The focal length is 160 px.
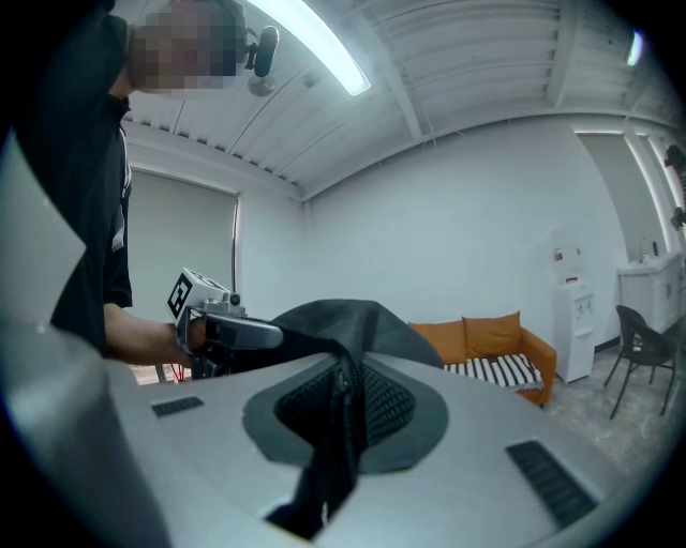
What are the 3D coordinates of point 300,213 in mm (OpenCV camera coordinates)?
(-682, -916, 2372)

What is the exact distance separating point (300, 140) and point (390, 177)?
3.694 ft

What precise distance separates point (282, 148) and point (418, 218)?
1727 mm

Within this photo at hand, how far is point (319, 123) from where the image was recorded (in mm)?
1301

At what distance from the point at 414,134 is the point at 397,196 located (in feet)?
2.360

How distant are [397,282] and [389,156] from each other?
157.8 centimetres

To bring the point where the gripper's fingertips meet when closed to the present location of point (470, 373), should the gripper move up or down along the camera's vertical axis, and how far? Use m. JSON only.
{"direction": "down", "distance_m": 0.627}

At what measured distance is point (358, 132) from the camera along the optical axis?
57.47 inches

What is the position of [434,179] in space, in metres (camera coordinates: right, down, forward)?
(0.967, -1.009, 1.473)

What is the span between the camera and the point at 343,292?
1994 mm

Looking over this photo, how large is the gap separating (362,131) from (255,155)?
127.5 centimetres

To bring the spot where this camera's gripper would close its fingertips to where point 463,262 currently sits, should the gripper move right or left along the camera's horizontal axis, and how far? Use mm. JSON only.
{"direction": "right", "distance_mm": 1116}

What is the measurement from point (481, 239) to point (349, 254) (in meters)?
1.432

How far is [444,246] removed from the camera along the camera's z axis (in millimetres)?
1421

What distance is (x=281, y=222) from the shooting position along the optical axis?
2.074 metres

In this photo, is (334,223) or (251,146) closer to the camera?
(251,146)

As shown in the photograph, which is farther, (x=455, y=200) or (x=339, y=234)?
(x=339, y=234)

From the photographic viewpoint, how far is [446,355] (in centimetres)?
108.8

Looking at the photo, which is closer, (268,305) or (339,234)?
(268,305)

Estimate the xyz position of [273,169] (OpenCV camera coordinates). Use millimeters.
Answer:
(-939, -1368, 1832)

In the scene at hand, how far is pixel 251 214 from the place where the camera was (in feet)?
5.716

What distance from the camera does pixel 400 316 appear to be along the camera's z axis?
1.608m

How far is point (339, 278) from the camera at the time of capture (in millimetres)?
2046

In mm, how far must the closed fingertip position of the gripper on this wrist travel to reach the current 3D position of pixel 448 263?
1631

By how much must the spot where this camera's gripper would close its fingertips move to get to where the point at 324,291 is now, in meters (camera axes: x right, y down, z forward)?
(-0.271, 0.205, 2.057)
